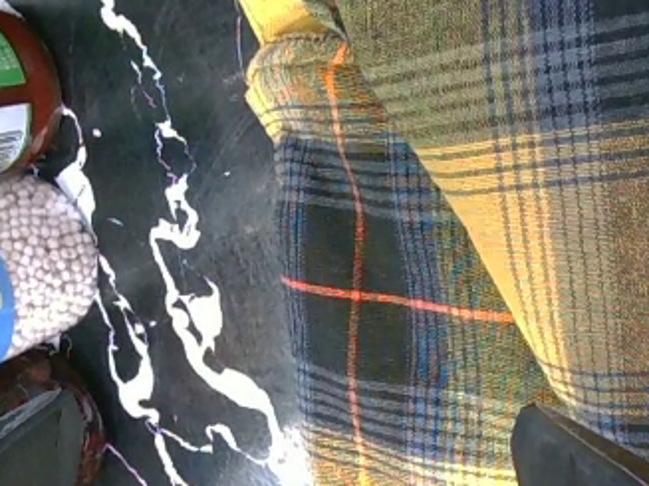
Tell me how far it is between point 528,447 and the plaid cloth located at 608,133. No need to be exact.
=> About 57 millimeters
Point 229,457 or point 528,447: which one is nearer the camera?
=> Point 528,447
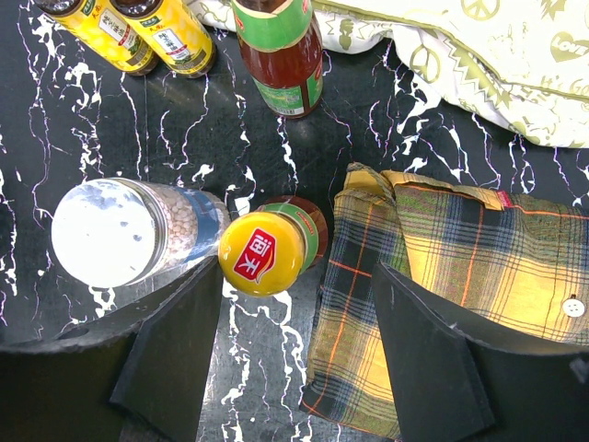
Tell me how far it is between the yellow-capped bottle located at 262,261 and point 357,428. No need to be exact.
=> About 242 millimeters
Point 127,351 or point 357,428: which one is nearer the camera?
=> Point 127,351
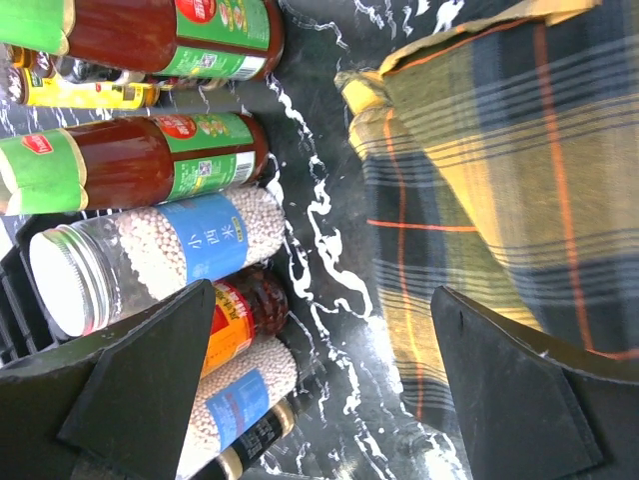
Tell me how far it is between the yellow plaid cloth located at 499,180 and the shaker located at 151,255. No need to be exact.
=> About 181 millimeters
The yellow plaid cloth located at 499,180 or the red jar located at 241,315: which one is nearer the camera?
=> The yellow plaid cloth
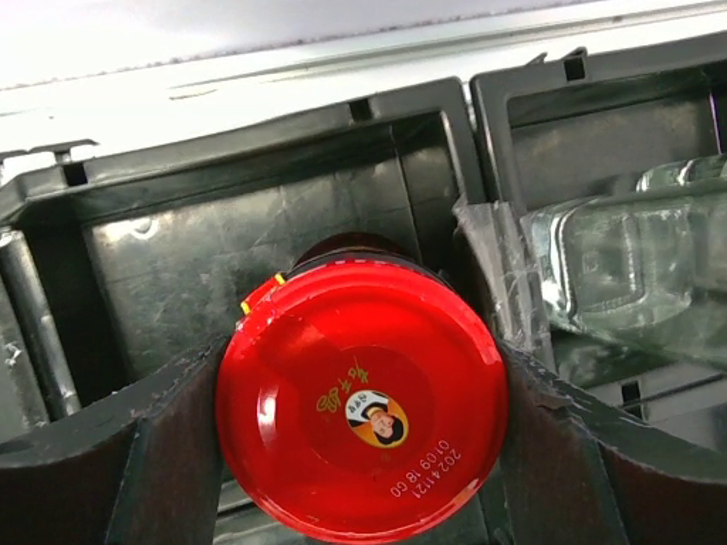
Tell me how far it is between the black tray located at 203,243 and the red-lidded jar located at 362,399. No need to be exact.
=> About 151 millimeters
The black tray located at 203,243 or the red-lidded jar located at 362,399: which one is nearer the camera?
=> The red-lidded jar
